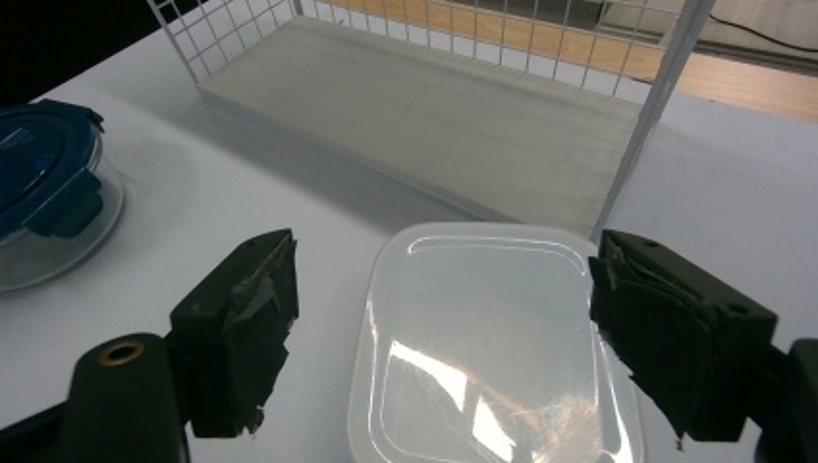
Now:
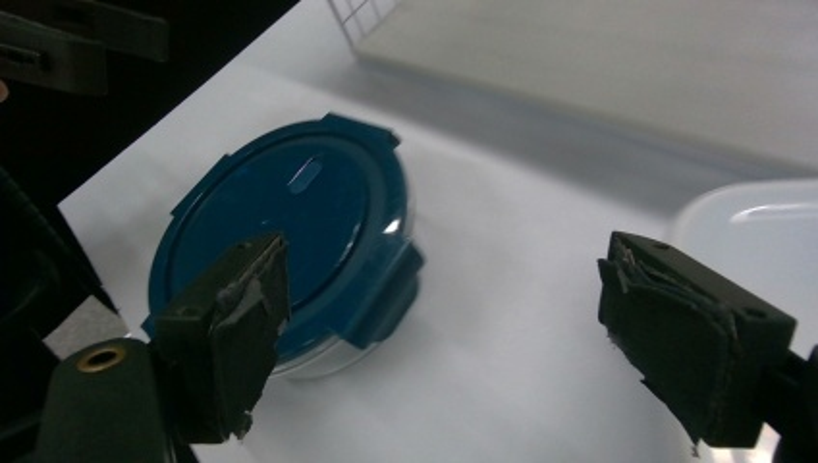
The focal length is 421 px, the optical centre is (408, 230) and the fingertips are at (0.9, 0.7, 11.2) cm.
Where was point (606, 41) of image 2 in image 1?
[402, 109]
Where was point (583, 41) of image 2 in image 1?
[386, 107]
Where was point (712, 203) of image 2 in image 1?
[405, 235]
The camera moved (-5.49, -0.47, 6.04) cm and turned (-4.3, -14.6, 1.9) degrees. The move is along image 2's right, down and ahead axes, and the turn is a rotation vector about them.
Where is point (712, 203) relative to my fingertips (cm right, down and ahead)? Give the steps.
In image 1: (405, 235)
Lens distortion: small
Without the rotation = (405, 235) rotated by (4.3, 14.6, -1.9) degrees = (514, 201)
Disparity in x = 514 - 712 = -198 px
Pixels from centre = 514 - 408 = 106 px
Depth = (focal length * move right - pixels from centre * move ahead) / disparity = (421 * (-5.49) - 106 * 6.04) / (-198) = (-2311.29 - 640.24) / (-198) = -2951.53 / (-198) = 14.9 cm
Right of the camera = (x - centre x) * depth / focal length = (712 - 408) * 14.9 / 421 = 10.8 cm
Down from the camera = (y - centre y) * depth / focal length = (203 - 230) * 14.9 / 421 = -1.0 cm
From the fingertips = (right, down, depth) - fingertips = (10.8, -1.0, 14.9) - (0.9, 0.7, 11.2) = (9.9, -1.7, 3.7) cm
Would the fingertips close on that exact spot? no
